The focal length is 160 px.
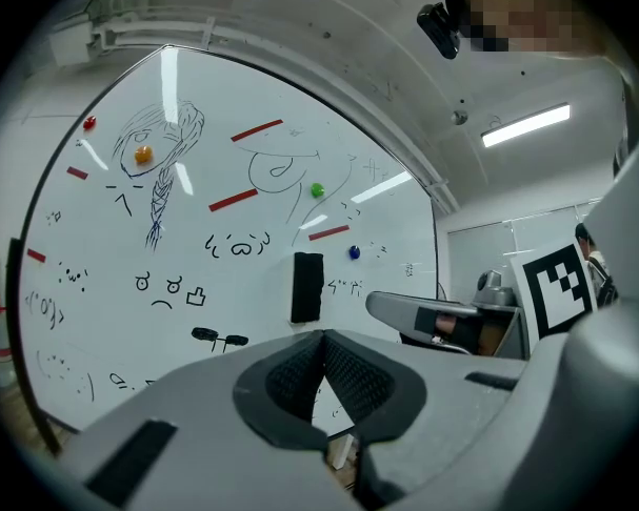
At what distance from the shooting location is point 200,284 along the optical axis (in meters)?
0.19

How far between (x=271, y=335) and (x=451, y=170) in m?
3.16

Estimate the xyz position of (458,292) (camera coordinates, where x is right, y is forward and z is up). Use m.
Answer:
(2.289, 2.095, -0.625)

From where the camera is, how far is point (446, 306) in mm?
96

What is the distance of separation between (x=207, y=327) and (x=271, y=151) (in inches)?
12.38

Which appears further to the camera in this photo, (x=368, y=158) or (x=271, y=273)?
(x=368, y=158)

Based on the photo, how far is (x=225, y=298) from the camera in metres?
0.20

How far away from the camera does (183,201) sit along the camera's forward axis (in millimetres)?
181

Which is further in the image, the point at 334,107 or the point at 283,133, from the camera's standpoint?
the point at 334,107

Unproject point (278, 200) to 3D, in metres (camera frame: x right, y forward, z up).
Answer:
(-0.071, 0.263, 0.096)

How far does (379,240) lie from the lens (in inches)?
15.77

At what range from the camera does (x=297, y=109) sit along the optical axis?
1.003 feet

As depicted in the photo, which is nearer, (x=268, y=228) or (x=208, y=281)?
(x=208, y=281)

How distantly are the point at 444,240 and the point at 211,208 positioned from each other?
3.21m

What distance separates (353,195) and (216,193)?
0.29 metres

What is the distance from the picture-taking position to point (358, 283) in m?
0.34

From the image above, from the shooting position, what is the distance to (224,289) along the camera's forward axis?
0.20 meters
